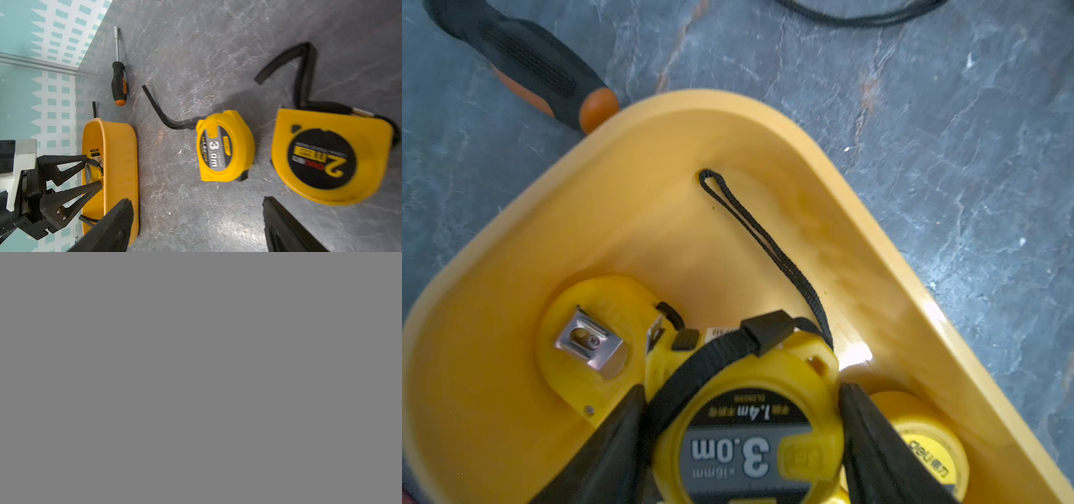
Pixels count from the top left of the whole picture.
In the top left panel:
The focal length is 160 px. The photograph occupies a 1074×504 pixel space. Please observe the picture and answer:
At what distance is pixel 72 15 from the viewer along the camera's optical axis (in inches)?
19.33

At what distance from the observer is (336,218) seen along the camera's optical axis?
121mm

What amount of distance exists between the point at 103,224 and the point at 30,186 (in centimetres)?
27.9

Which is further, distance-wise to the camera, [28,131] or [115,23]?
[28,131]

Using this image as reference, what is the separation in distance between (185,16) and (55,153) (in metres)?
0.828

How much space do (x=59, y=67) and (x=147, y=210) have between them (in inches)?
32.30

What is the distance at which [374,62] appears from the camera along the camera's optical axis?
10.7 centimetres

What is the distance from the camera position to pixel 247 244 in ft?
0.549

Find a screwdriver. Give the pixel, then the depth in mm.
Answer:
[118,85], 335 mm

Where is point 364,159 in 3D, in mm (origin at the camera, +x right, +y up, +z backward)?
(90, -17, -92)

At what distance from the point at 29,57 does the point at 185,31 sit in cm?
83.8

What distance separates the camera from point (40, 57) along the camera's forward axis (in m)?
0.656

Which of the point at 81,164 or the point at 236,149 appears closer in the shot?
the point at 236,149

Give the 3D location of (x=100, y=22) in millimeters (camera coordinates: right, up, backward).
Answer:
(-350, 336, -533)

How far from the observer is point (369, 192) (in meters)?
0.091

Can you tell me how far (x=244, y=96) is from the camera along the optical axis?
0.168 meters

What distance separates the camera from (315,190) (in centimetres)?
10.6

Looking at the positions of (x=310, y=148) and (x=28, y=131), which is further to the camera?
(x=28, y=131)
